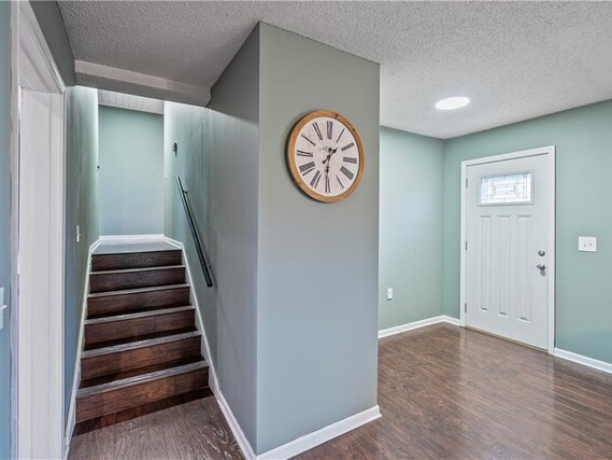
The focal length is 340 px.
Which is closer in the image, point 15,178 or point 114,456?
point 15,178

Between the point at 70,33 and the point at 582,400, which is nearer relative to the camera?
the point at 70,33

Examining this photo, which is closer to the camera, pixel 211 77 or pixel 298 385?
pixel 298 385

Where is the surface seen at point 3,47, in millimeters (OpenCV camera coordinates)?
(-827, -499, 955)

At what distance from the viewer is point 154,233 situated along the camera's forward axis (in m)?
5.64

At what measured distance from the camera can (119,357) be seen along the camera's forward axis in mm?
2605

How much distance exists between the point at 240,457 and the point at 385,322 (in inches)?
87.1

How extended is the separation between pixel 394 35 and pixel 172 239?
3.79m

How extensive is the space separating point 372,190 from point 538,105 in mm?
1944

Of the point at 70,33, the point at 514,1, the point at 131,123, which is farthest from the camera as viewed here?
the point at 131,123

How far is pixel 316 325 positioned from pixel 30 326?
4.60 feet

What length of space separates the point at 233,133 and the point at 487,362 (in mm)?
2919

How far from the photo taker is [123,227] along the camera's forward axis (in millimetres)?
5383

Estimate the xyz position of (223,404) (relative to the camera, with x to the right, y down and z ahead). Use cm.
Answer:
(-58, 122, 238)

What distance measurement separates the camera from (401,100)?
2.87 meters

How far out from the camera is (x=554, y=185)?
3129 mm

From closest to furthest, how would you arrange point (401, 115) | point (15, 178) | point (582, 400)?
point (15, 178) → point (582, 400) → point (401, 115)

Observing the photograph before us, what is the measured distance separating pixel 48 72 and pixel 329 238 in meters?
1.55

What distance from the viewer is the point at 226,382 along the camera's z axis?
2.33 m

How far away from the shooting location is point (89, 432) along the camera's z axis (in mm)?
2155

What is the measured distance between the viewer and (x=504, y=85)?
250cm

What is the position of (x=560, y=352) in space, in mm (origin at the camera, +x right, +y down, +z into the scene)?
(2413, 1160, 3080)

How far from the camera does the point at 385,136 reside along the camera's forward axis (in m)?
3.72
